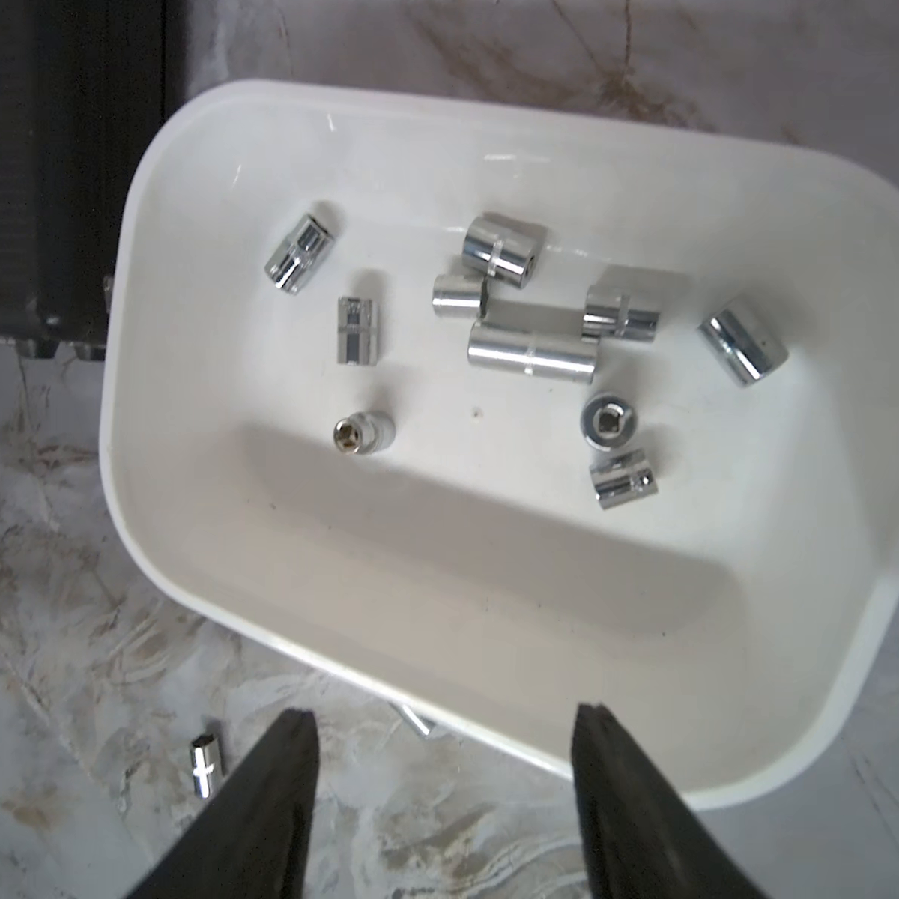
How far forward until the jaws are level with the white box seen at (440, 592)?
10.2 centimetres

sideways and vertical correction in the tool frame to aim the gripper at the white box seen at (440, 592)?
left: 0.4 centimetres; down: 5.9 centimetres

